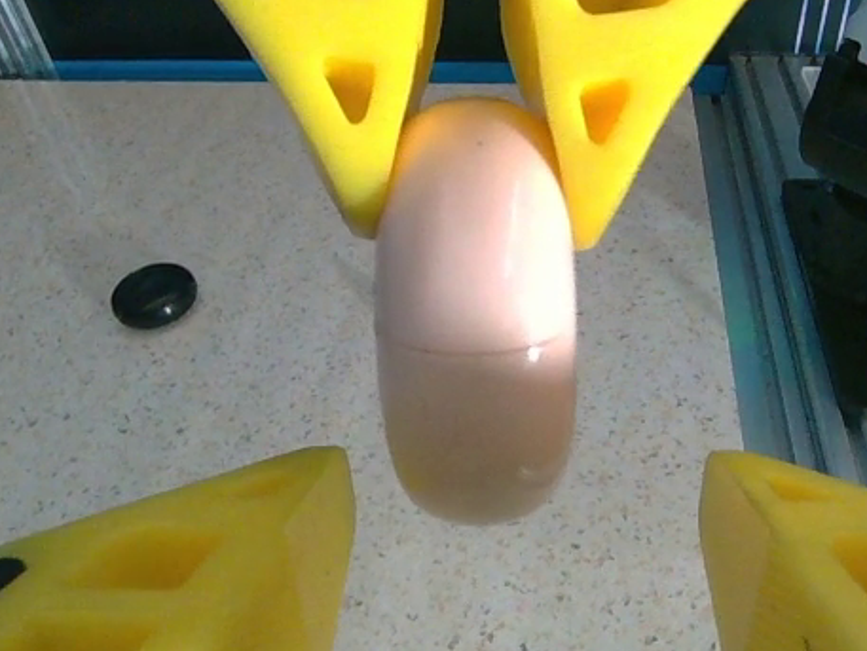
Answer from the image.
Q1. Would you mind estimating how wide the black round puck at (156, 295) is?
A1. around 4.8 centimetres

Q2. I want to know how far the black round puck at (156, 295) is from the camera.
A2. around 44.1 centimetres

